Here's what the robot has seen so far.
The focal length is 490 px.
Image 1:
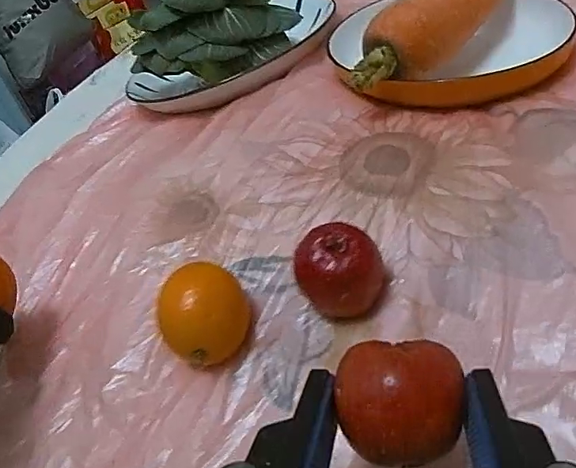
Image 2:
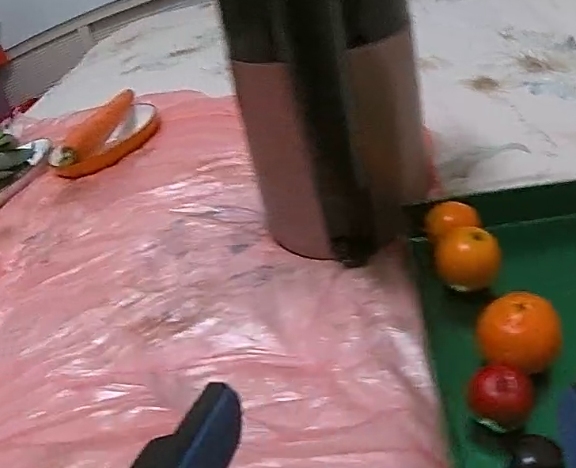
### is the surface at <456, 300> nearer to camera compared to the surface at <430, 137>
yes

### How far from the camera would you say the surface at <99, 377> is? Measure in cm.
30.1

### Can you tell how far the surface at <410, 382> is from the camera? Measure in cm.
23.7

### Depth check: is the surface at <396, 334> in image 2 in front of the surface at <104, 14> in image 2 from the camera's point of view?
yes

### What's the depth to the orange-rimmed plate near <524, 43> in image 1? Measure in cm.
26.9

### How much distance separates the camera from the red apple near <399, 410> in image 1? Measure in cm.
9.8

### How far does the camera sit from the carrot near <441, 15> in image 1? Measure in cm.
26.5

